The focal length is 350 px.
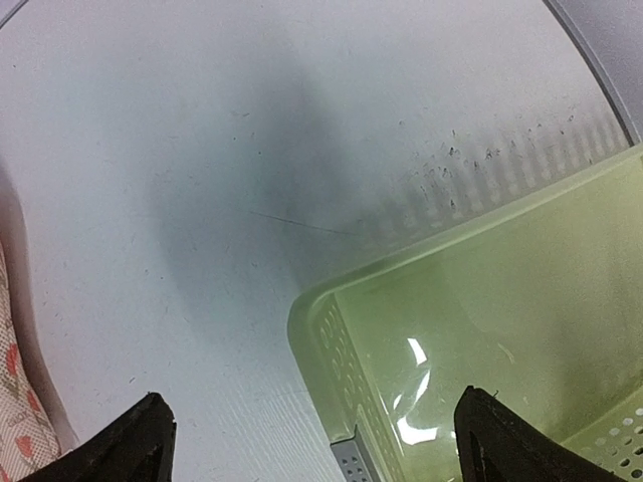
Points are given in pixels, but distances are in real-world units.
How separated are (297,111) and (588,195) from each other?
0.693 feet

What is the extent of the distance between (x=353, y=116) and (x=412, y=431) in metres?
0.209

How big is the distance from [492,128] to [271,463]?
0.904 feet

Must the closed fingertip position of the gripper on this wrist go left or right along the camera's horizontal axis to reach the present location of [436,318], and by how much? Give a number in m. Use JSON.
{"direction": "right", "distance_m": 0.075}

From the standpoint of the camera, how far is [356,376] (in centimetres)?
17.6

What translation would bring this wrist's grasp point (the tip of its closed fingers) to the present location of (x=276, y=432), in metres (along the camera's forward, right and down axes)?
(0.115, -0.026, 0.078)

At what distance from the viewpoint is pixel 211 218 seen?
21.5cm

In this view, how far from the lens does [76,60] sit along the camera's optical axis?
230 millimetres

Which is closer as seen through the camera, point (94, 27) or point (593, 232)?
point (593, 232)

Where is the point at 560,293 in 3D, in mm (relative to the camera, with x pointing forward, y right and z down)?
(192, 166, 35)

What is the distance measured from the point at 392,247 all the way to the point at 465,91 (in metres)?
0.117

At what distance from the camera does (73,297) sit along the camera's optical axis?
225 mm

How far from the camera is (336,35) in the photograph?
0.209 m

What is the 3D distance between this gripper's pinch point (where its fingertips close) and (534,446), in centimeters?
6.1

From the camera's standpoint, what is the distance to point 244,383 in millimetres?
212

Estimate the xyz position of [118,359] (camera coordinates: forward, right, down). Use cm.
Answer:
(22.0, -14.7, 8.9)

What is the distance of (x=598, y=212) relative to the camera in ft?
0.620

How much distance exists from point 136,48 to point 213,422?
0.293 m

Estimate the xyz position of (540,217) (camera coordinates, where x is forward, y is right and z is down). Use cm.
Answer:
(19.4, 14.8, -1.6)

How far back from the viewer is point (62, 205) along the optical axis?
227mm

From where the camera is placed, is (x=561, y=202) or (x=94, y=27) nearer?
(x=561, y=202)

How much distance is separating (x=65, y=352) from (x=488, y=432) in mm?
297

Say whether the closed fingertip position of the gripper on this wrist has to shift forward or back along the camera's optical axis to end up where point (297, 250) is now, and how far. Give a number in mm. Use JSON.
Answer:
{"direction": "forward", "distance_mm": 116}

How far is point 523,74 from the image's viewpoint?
0.196 metres
